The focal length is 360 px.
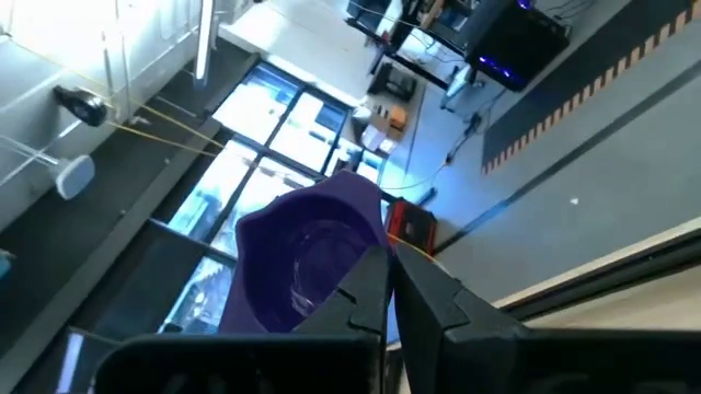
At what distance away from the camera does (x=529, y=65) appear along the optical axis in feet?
8.26

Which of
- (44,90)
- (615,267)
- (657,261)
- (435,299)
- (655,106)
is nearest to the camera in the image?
(435,299)

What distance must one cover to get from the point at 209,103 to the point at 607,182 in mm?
4011

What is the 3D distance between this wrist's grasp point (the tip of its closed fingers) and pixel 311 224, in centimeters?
3.4

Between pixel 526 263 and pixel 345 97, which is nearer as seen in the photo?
pixel 526 263

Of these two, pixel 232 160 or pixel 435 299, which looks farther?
pixel 232 160

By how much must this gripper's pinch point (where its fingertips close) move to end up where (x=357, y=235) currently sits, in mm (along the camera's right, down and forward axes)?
(-11, -5, 12)

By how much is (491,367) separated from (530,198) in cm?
214.5

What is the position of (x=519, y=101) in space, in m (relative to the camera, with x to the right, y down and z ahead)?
(1.176, -0.701, 2.576)

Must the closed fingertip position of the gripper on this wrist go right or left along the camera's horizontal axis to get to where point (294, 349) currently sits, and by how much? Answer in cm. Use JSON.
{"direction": "left", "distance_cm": 1.7}

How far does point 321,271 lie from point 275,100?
479.5cm

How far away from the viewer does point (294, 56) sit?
183.00 inches

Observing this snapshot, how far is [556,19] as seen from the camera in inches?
99.82

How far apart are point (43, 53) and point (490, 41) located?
326.0 centimetres

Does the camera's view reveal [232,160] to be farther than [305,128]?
No

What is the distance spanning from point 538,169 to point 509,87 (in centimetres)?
93.3

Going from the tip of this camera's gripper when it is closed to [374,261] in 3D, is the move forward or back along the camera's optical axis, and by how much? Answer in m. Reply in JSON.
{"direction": "back", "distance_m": 0.018}

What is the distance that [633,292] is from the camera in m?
0.34

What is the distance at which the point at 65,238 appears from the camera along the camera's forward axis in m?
3.00

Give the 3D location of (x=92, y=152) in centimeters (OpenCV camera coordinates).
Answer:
(-258.6, -43.8, 343.5)

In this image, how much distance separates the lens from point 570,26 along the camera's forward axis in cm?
241.5

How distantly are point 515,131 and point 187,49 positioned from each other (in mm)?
3808

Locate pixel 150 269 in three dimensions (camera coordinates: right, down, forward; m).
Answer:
(-1.869, 0.652, 3.188)

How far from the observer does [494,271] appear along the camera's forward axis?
1947mm

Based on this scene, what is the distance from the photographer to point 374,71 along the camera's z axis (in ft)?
15.32

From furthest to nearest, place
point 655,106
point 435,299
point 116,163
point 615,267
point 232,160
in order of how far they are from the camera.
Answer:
point 232,160 → point 116,163 → point 655,106 → point 615,267 → point 435,299

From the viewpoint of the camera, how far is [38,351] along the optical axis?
259.1 centimetres
